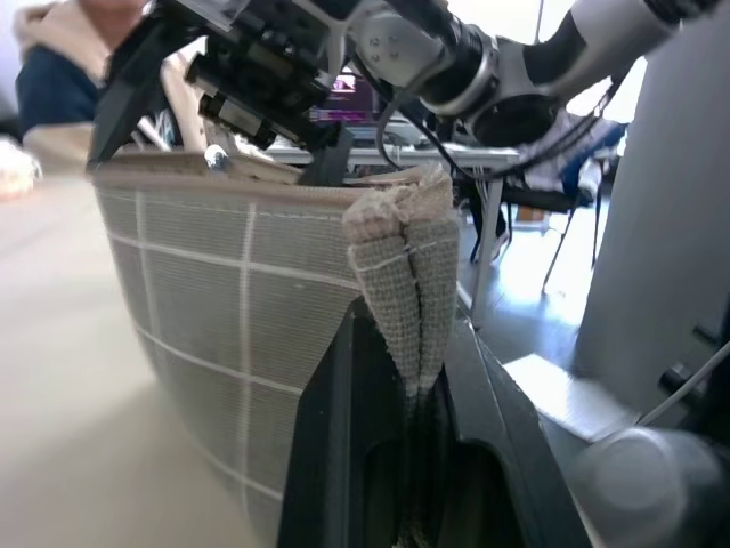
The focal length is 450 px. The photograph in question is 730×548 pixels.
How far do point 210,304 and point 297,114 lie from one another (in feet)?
0.390

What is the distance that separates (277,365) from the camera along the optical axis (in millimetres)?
125

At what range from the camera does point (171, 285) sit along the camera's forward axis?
15.0 cm

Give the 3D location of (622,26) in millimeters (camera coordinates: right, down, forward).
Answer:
(166, -162, 283)

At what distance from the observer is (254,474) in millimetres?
145

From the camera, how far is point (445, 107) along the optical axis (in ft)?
1.154

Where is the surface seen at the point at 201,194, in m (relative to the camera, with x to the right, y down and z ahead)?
(-0.046, -0.024, 0.129)

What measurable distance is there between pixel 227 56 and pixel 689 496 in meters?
0.408

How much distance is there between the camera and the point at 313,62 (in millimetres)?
197

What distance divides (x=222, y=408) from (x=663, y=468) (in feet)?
1.129

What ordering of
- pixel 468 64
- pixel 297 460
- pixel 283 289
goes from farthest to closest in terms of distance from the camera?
pixel 468 64
pixel 283 289
pixel 297 460

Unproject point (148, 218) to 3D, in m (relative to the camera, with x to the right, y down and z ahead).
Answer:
(-0.070, -0.020, 0.148)

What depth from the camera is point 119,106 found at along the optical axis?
0.183 metres

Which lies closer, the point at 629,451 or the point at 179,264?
the point at 179,264

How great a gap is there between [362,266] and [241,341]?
0.255 feet

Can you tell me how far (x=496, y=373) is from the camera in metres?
0.065

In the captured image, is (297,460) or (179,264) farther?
(179,264)

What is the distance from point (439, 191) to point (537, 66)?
1.059 ft

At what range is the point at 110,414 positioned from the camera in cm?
20.0

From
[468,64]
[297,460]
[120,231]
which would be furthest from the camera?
[468,64]

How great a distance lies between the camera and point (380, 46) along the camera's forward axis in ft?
1.019

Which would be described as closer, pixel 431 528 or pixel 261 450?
pixel 431 528

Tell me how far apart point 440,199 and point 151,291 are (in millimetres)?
128
